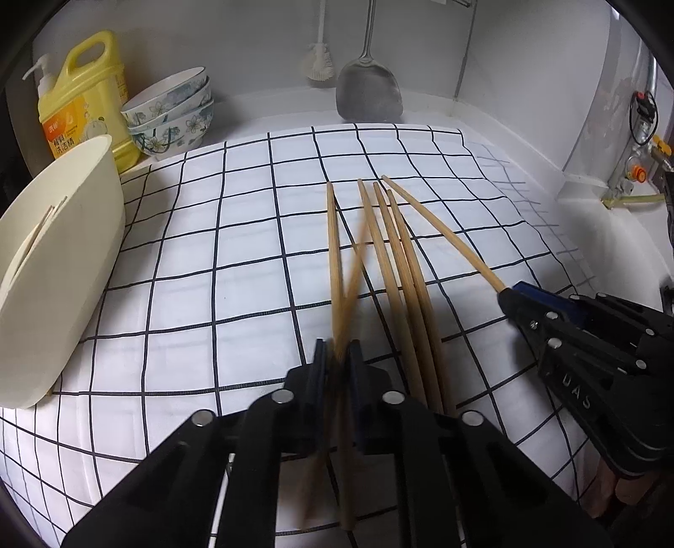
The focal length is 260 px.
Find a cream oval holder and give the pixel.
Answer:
[54,261]

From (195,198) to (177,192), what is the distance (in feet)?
0.093

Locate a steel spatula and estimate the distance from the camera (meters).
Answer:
(369, 89), 0.265 meters

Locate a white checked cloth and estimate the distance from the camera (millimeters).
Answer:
(236, 261), 161 millimeters

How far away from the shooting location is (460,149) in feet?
0.871

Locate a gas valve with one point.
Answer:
(640,169)

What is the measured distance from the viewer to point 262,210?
19.0 cm

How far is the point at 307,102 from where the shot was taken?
0.329 m

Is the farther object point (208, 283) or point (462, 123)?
point (462, 123)

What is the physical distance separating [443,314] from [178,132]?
0.313m

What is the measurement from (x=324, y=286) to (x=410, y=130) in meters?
0.227

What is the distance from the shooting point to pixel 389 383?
0.291 feet

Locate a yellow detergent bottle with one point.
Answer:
[84, 97]

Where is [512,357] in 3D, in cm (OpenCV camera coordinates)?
(11.0, 4.7, 13.1)

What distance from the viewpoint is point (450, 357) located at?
131 millimetres

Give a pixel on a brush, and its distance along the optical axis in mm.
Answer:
[320, 63], 274 mm

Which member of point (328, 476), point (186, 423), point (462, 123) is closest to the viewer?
point (186, 423)

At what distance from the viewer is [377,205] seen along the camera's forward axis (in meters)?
0.200

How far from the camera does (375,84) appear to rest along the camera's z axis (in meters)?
0.262

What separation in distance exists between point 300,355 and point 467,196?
0.696 feet

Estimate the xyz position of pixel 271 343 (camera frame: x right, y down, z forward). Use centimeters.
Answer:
(-3.5, 3.2, 13.1)

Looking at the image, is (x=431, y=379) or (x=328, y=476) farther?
(x=431, y=379)

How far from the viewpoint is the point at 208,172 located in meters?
0.216
